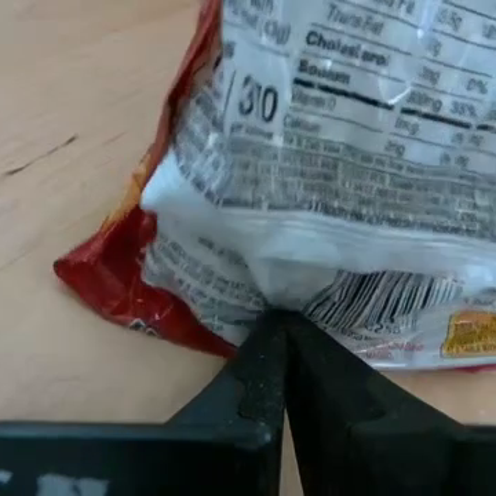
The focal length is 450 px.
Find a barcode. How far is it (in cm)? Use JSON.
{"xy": [367, 302], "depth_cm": 10.1}
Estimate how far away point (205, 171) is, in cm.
8.8
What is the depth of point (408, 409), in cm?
6.2
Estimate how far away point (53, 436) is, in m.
0.035
